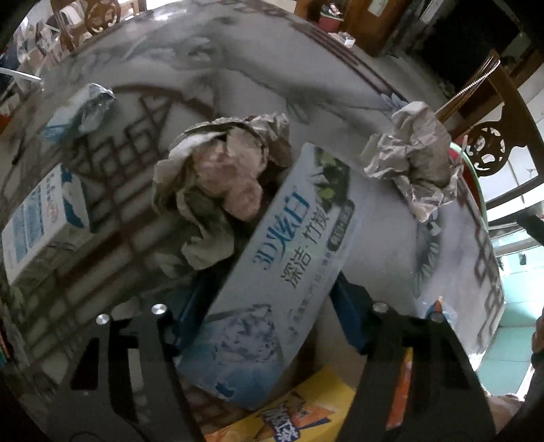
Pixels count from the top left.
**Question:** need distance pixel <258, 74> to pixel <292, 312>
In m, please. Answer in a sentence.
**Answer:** Measured point to point, pixel <258, 74> and pixel <292, 312> are 0.203 meters apart.

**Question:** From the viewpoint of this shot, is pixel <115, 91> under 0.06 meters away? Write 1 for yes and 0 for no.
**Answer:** 0

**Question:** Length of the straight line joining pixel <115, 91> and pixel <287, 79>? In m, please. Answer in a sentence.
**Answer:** A string stretched from pixel <115, 91> to pixel <287, 79> would measure 0.185 meters.

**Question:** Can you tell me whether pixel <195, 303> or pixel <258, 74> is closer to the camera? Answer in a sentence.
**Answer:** Checking pixel <195, 303> against pixel <258, 74>, the one with less depth is pixel <195, 303>.

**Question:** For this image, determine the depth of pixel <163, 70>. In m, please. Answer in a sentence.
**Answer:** Pixel <163, 70> has a depth from the camera of 0.162 meters.

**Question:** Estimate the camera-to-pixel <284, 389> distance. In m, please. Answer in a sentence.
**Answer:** The z-distance from the camera to pixel <284, 389> is 0.107 meters.

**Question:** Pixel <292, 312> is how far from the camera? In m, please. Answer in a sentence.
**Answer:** Pixel <292, 312> has a depth from the camera of 0.088 meters.

